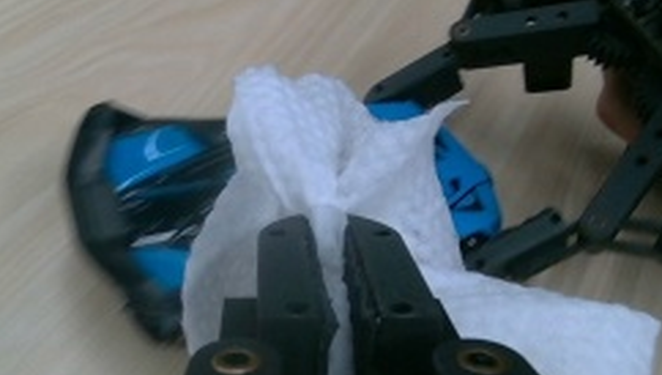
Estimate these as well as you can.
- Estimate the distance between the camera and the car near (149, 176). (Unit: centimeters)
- 16.3 centimeters
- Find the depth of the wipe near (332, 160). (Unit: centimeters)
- 10.0 centimeters
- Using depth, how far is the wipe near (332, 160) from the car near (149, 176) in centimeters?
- 8.1 centimeters
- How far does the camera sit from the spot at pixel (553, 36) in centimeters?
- 22.0 centimeters
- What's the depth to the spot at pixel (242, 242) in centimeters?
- 9.6 centimeters
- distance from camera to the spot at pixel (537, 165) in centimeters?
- 27.2 centimeters
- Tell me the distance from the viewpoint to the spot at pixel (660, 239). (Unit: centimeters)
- 18.7 centimeters
